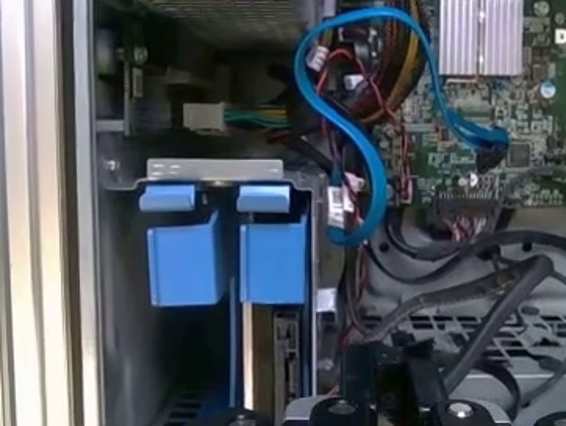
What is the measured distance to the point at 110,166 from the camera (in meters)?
0.21

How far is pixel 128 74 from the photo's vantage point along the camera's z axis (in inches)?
8.48

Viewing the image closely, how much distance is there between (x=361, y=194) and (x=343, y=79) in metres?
0.06

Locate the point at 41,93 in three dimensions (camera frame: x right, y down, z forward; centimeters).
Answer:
(-13.5, -6.7, 35.5)

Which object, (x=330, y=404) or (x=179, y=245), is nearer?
(x=330, y=404)

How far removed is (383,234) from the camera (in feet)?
1.12

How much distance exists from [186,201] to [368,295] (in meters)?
0.18

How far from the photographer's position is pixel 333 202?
276 millimetres

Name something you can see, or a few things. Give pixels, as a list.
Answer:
- blue cable (335, 119)

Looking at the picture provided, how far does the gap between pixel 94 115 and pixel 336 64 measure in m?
0.14

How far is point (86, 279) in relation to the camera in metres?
0.20

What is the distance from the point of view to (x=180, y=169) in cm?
20.2

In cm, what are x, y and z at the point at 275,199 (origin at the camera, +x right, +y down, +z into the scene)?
(-0.2, -0.4, 19.6)

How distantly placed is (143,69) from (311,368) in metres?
0.12

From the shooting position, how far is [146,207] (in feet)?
0.65

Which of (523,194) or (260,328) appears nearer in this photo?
(260,328)

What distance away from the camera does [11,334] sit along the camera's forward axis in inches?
14.65

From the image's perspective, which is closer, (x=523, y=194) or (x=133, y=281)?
(x=133, y=281)
